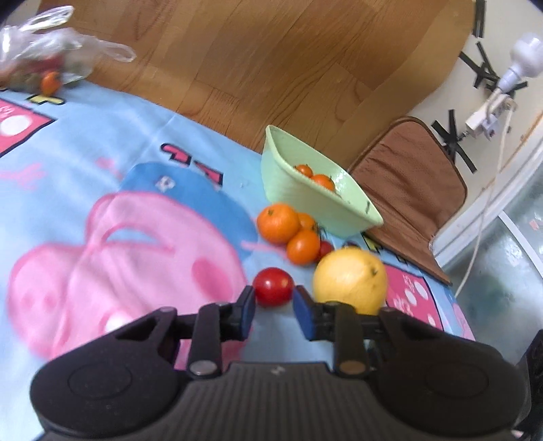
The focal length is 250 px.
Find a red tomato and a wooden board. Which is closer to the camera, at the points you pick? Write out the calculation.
Red tomato: pixel (272, 284), depth ≈ 15.5 cm
Wooden board: pixel (326, 71), depth ≈ 33.8 cm
Comparison: 15.5 < 33.8
Closer to the camera: red tomato
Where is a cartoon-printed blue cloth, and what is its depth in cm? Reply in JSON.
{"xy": [131, 209], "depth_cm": 16.0}
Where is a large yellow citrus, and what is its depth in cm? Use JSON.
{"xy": [351, 276], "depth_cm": 17.7}
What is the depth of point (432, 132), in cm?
43.1
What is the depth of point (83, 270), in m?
0.110
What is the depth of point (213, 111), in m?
0.364
